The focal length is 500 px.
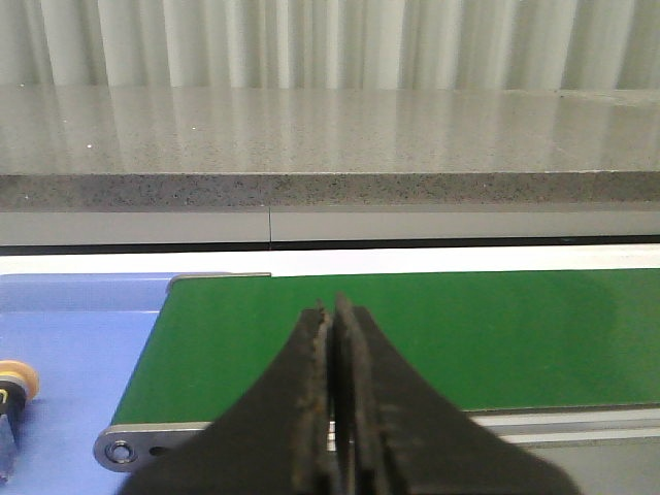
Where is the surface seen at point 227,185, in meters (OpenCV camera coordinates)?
(-0.114, -0.043, 0.555)

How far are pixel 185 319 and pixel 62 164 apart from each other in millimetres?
333

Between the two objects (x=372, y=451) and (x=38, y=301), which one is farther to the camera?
(x=38, y=301)

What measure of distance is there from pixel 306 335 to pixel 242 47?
3.421 feet

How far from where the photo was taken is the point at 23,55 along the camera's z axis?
1045 millimetres

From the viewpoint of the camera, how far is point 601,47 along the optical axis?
3.429 feet

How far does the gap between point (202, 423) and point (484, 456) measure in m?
0.23

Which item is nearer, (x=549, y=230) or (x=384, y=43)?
(x=549, y=230)

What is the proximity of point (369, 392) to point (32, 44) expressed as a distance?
1209 millimetres

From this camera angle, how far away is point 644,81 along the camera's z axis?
3.543 feet

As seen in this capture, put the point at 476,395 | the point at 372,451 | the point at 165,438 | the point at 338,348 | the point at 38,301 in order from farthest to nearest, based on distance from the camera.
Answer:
the point at 38,301 > the point at 476,395 > the point at 165,438 > the point at 338,348 > the point at 372,451

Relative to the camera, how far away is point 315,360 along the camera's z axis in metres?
0.09

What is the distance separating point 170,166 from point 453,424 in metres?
0.55

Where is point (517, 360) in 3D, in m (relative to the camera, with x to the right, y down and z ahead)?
(0.112, 0.082, 0.306)

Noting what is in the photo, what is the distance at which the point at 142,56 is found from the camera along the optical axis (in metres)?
1.06

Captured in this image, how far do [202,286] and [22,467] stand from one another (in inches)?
6.09

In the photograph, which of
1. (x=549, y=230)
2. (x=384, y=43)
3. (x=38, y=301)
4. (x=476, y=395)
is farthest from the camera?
(x=384, y=43)

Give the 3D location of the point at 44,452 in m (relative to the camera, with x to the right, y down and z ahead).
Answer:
(-0.181, 0.144, 0.322)

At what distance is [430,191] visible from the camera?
0.57m

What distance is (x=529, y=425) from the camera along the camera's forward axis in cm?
27.2

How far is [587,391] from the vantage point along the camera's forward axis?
0.927 ft

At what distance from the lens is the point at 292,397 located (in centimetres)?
7.8
